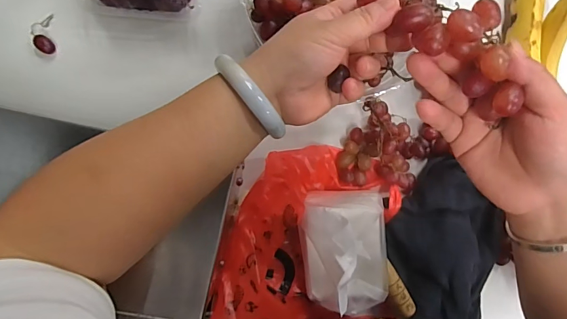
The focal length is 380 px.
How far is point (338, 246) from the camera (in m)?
0.408
